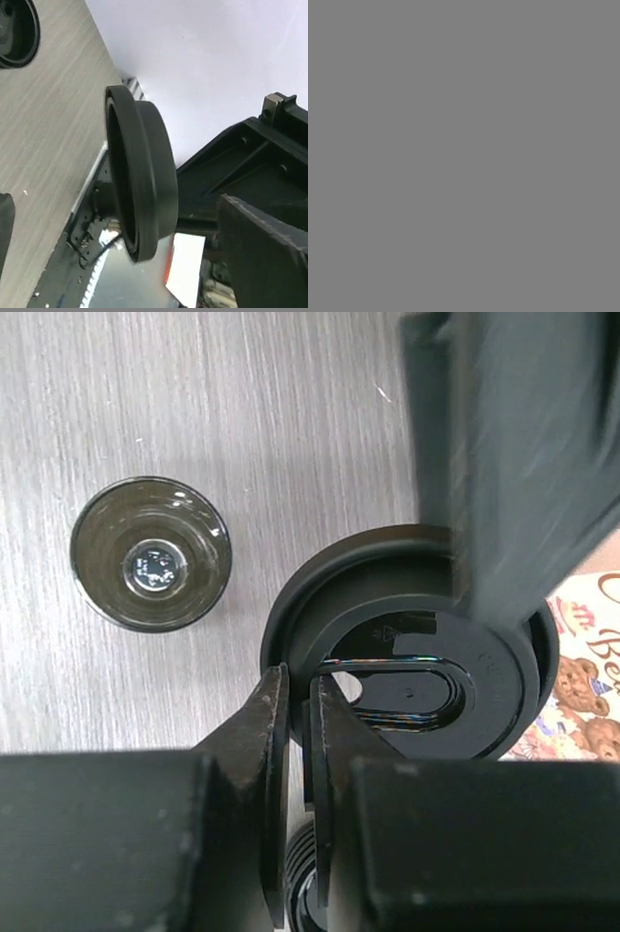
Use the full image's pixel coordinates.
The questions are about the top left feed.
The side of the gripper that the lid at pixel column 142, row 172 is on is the right.
